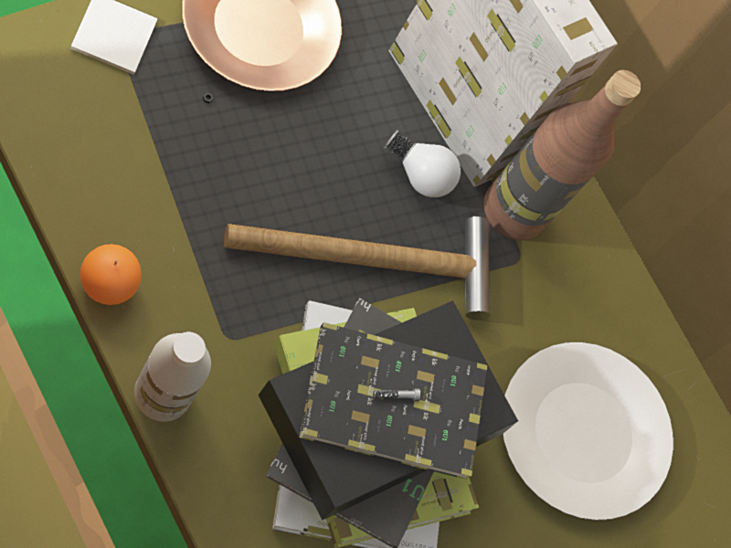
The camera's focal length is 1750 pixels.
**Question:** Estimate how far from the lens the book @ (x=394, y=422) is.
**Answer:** 1.70 m

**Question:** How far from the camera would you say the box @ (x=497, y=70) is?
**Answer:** 1.81 m

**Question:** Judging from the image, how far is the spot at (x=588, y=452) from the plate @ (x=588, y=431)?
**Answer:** 0.02 m

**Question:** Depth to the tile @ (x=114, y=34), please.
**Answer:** 1.89 m

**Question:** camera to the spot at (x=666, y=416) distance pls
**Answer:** 1.90 m

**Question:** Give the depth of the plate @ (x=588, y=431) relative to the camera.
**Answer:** 1.88 m

